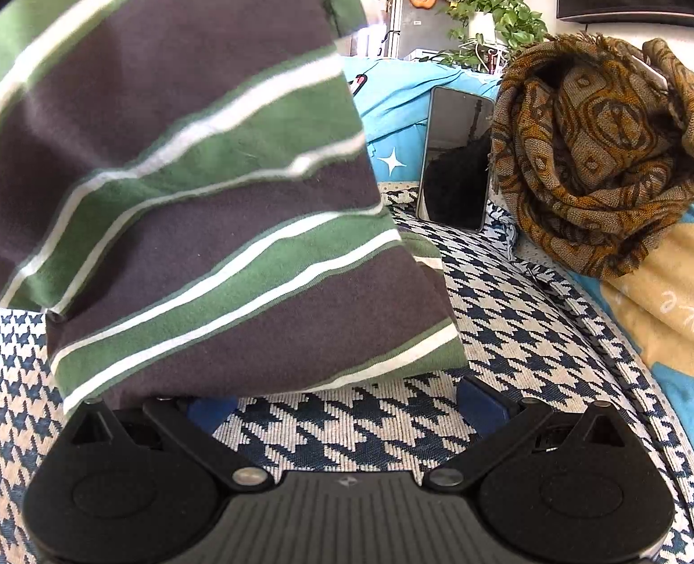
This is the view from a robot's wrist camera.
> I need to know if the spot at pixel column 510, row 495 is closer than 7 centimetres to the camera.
Yes.
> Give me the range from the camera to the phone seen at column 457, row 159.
The camera is 33.3 centimetres from the phone seen at column 457, row 159.
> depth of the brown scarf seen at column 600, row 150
The depth is 13.2 centimetres.
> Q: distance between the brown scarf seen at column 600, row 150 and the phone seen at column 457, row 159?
It comes to 21.1 centimetres.
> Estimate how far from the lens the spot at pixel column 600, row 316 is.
18.5 centimetres or so.
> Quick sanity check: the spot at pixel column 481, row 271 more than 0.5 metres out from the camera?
No.
